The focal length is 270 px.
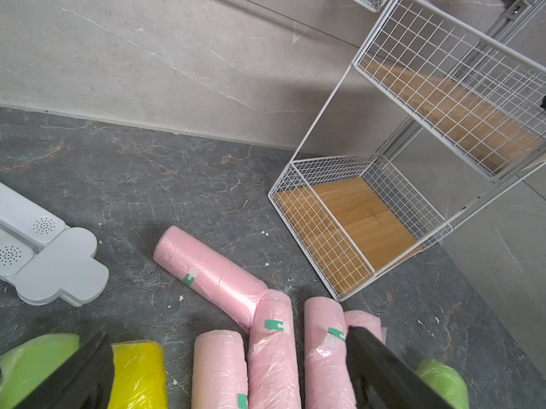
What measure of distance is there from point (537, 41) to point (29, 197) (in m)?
0.920

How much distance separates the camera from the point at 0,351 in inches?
7.69

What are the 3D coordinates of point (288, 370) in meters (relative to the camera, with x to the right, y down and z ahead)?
(0.013, 0.148, 0.266)

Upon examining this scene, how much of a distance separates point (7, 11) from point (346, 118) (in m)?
0.641

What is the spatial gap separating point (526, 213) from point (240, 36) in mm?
648

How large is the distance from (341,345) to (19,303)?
0.328 metres

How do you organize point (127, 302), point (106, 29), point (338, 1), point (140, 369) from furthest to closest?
point (338, 1), point (106, 29), point (127, 302), point (140, 369)

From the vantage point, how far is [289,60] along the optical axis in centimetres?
50.0

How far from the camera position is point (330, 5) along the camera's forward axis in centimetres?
45.8

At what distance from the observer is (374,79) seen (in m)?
0.321

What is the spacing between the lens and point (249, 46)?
0.447 meters

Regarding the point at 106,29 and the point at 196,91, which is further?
the point at 196,91

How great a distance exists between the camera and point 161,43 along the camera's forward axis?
0.384 metres

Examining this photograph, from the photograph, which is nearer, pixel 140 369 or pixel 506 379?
pixel 140 369

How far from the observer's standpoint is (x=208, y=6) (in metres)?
0.378

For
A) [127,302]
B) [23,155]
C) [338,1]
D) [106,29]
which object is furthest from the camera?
[338,1]

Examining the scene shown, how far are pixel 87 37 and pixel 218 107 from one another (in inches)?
9.21

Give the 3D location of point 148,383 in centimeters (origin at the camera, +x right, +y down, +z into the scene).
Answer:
(-9.6, 12.9, 19.8)

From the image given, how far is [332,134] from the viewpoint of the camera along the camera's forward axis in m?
0.697

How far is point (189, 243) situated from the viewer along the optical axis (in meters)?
0.296

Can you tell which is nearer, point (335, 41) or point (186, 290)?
point (186, 290)

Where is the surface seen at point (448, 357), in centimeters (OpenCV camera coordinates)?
(26.0, 21.8, 46.3)

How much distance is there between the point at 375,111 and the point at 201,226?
1.754 feet
